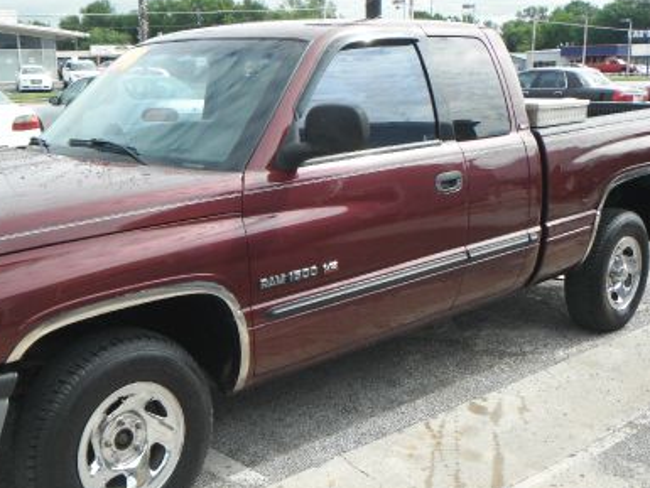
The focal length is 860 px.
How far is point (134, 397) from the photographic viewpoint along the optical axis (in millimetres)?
3000

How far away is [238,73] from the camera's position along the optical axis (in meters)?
3.73

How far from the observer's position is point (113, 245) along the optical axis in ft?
9.53

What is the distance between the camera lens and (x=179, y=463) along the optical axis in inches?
125

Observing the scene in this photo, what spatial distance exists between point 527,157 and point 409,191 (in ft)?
3.32

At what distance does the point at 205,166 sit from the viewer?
11.1ft

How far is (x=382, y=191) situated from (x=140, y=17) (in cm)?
1809

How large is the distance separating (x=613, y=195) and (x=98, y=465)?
395cm

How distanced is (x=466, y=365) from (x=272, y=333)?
6.37 ft

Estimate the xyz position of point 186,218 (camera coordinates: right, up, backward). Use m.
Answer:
(-0.51, 0.09, -3.12)

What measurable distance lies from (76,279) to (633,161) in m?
3.90

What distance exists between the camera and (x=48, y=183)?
10.5ft

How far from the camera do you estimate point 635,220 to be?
5.62 meters

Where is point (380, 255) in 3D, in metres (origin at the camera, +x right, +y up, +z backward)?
(0.24, -0.05, -3.83)

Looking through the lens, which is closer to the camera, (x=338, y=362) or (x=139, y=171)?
(x=139, y=171)

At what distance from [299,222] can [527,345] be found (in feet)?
8.11

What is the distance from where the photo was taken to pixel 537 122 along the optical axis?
5.09m

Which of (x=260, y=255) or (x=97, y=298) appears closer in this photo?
(x=97, y=298)

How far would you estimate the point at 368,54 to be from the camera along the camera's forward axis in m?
4.03

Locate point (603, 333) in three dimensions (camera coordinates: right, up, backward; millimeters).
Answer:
(1754, -566, -5650)

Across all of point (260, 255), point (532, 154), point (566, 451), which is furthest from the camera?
point (532, 154)

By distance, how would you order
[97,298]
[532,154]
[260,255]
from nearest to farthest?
[97,298], [260,255], [532,154]

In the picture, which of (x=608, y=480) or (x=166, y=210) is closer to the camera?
(x=166, y=210)
